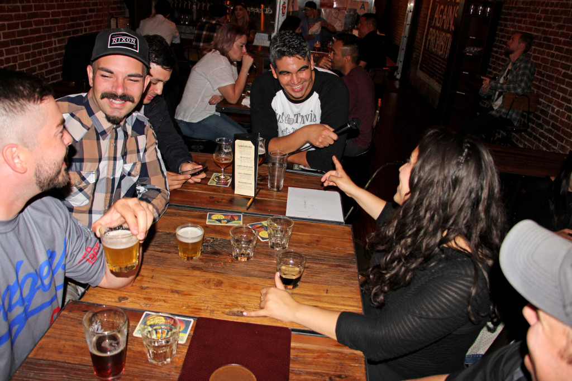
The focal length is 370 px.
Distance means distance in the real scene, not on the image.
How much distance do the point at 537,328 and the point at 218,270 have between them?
1.03 metres

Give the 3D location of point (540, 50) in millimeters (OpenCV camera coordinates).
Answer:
(3407, -1877, 4938)

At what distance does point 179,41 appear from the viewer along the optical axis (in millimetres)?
7312

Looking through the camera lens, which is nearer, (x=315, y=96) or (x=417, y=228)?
(x=417, y=228)

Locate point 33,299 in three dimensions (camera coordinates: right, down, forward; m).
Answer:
(-0.81, 0.35, 1.18)

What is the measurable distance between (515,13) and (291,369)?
679cm

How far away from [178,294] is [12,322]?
1.59 feet

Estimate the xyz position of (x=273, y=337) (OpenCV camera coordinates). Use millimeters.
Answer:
(-37, 451, 1132)

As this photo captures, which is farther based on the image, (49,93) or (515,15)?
(515,15)

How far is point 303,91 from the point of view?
8.48 feet

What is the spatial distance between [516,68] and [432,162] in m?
4.90

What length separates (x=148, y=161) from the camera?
1.92 metres

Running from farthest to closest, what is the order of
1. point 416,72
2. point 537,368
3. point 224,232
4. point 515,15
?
point 416,72, point 515,15, point 224,232, point 537,368

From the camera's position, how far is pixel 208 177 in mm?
2166

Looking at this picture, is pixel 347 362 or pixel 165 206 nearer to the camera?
pixel 347 362

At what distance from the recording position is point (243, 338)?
1.11m

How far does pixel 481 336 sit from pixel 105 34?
2107 mm

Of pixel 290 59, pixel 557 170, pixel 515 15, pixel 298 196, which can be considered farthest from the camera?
pixel 515 15

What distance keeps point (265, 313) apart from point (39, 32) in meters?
5.87

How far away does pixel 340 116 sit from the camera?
8.65 ft

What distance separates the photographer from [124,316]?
1.00 meters

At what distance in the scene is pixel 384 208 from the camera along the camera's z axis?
1863mm

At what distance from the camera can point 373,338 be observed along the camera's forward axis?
1.16m
